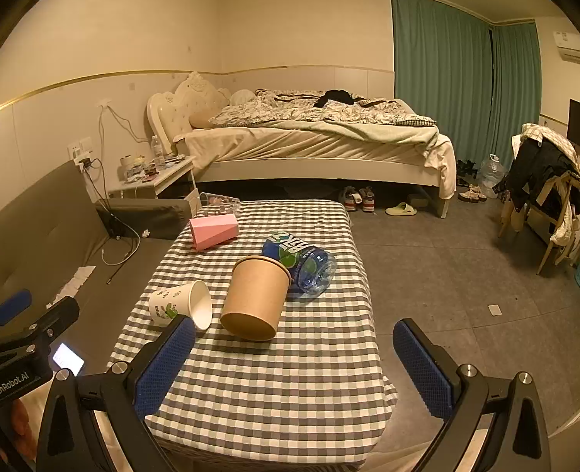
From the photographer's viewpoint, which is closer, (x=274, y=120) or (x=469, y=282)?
(x=469, y=282)

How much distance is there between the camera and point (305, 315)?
333 mm

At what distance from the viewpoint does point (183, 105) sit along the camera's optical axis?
5.221 feet

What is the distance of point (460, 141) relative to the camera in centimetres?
247.6

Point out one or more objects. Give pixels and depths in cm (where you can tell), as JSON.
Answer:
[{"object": "checkered table", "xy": [280, 376], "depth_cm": 25.4}, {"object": "clear plastic box", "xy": [220, 202]}, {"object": "blue-labelled plastic water bottle", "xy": [301, 262]}, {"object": "brown kraft paper cup", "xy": [257, 297], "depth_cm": 27.5}, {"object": "pink faceted cup", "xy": [214, 231], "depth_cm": 46.1}]

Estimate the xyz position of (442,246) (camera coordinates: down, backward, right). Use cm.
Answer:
(5.4, -125.8, 94.5)

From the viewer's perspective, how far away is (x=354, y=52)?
2122mm

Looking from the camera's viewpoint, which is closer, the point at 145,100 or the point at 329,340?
the point at 329,340

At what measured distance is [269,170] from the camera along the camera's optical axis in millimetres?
1496

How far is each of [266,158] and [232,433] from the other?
4.825 feet

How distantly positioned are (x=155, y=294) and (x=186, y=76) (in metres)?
2.241

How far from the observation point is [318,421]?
202 millimetres

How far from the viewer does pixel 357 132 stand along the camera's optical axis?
1323 millimetres

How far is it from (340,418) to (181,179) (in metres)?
1.559

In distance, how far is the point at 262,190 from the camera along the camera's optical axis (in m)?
1.706

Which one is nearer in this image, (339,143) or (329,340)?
(329,340)

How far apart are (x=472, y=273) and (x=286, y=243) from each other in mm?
1248

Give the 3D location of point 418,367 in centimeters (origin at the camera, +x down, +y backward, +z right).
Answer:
(5.3, -7.6, 5.3)
